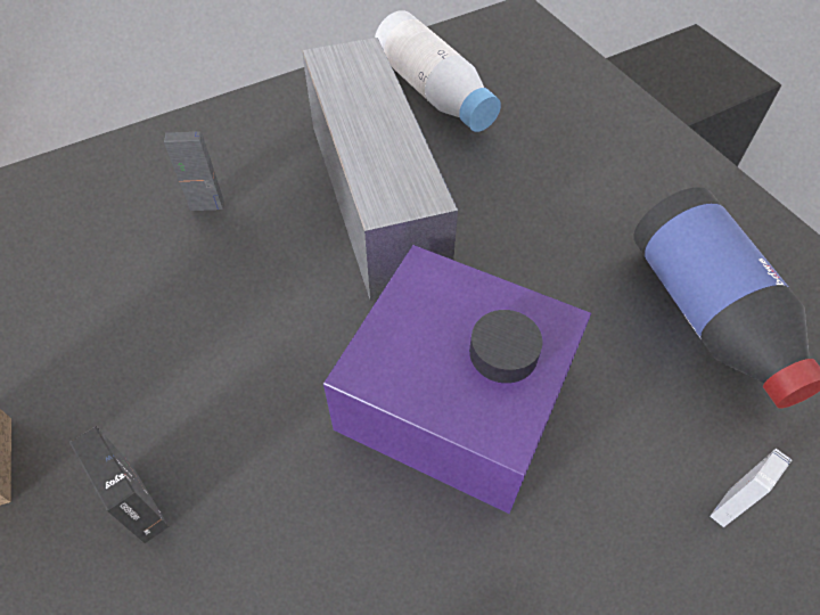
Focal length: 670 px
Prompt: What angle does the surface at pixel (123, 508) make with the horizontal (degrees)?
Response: 89

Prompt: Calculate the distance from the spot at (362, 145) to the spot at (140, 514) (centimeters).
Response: 24.5

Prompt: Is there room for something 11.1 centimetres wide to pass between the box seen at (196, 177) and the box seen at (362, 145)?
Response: no

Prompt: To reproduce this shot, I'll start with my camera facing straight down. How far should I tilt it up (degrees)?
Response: 35

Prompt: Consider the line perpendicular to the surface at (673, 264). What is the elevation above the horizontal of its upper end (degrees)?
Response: 18

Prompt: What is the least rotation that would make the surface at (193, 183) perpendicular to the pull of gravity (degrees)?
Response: 90

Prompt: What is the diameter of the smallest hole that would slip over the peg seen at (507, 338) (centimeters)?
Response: 3.6

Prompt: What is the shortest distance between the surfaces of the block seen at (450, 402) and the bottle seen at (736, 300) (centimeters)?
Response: 7.2

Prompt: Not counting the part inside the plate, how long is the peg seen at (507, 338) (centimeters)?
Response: 1.4

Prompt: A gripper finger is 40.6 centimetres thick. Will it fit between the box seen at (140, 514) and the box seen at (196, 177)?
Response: no

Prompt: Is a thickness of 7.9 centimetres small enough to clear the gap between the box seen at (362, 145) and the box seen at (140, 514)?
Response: yes

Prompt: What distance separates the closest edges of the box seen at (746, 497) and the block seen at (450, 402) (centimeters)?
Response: 9.6

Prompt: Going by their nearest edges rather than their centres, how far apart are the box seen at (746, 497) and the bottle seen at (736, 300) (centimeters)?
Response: 4.7

